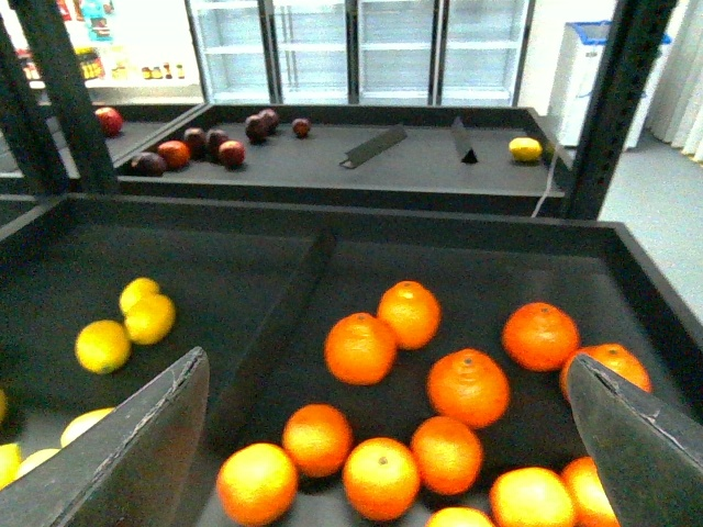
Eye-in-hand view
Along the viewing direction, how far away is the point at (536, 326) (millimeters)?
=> approximately 581 mm
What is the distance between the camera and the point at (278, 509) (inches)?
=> approximately 16.9 in
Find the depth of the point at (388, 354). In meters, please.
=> approximately 0.582 m
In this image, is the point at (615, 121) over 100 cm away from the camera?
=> no
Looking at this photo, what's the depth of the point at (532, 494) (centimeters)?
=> approximately 40.0 cm
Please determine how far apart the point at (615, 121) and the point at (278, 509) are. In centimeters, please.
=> approximately 79.3 cm
